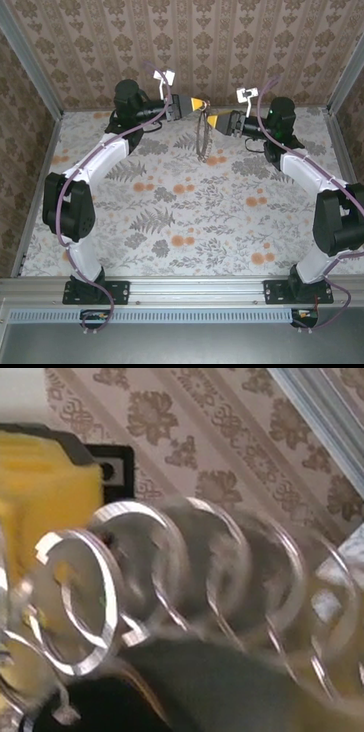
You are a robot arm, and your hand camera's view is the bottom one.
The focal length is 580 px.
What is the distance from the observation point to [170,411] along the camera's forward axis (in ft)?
2.475

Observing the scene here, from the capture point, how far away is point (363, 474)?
0.825m

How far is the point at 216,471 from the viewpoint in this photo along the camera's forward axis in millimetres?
785

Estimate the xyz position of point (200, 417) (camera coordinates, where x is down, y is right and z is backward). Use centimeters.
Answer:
(-17.2, 2.2, -76.7)

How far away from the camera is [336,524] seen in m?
0.848

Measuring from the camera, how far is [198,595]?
93 millimetres

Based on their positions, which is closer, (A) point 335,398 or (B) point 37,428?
(B) point 37,428

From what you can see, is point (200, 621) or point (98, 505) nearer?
point (200, 621)

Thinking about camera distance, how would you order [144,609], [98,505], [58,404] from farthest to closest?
[58,404] → [98,505] → [144,609]

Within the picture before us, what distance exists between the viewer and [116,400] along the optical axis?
0.734 meters

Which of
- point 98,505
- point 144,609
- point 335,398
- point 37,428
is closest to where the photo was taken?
point 144,609

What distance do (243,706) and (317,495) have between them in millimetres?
760

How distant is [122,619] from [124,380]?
2.234 feet

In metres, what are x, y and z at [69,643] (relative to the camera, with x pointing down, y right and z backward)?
(0.016, -0.019, -0.096)

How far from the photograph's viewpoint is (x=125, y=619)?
3.61 inches

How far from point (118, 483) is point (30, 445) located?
52 mm

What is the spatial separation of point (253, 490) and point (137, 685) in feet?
2.356

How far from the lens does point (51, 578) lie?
0.318 ft

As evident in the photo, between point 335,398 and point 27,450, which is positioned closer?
point 27,450

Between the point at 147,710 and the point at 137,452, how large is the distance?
66.9 centimetres

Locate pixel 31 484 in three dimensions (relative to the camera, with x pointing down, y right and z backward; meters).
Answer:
(-0.012, -0.029, -0.110)

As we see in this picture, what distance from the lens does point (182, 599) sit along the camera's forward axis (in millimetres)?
93
